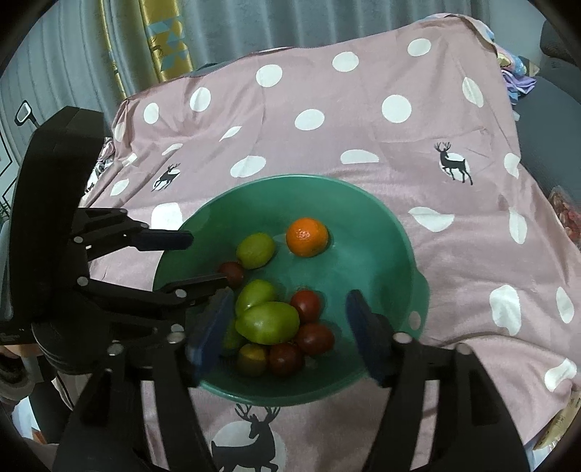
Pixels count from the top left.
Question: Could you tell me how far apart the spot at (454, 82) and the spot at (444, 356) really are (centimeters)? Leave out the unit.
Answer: 52

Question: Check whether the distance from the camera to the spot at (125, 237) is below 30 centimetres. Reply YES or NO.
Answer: YES.

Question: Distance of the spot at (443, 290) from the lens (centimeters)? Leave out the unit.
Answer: 20

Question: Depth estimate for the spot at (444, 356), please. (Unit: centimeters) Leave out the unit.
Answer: 6

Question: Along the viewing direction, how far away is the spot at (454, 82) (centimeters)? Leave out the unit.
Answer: 29

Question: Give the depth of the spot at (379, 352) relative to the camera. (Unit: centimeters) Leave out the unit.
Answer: 7

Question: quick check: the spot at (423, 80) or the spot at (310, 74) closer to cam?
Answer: spot at (423, 80)

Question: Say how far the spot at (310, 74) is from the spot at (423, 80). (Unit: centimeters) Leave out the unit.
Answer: 28

